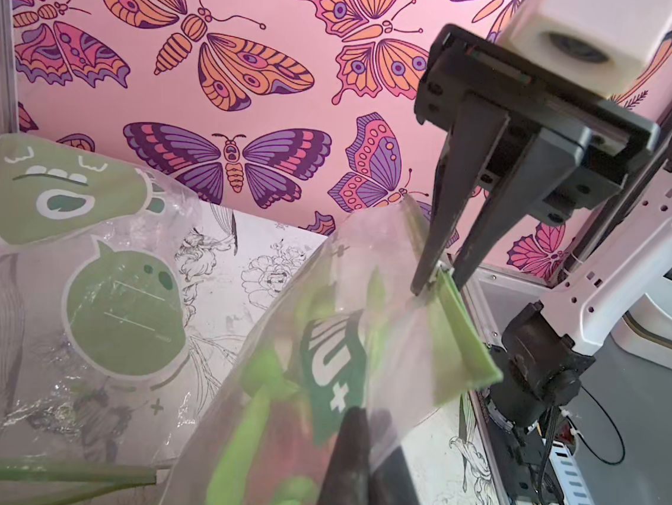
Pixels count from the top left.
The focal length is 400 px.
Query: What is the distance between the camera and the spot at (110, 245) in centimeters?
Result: I'd say 38.6 cm.
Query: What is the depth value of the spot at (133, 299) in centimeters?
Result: 37.2 cm from the camera.
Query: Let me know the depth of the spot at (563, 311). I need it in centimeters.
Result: Close to 43.3 cm.
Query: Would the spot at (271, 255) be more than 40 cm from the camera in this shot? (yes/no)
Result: yes
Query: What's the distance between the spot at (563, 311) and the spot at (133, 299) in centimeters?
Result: approx 43.2 cm
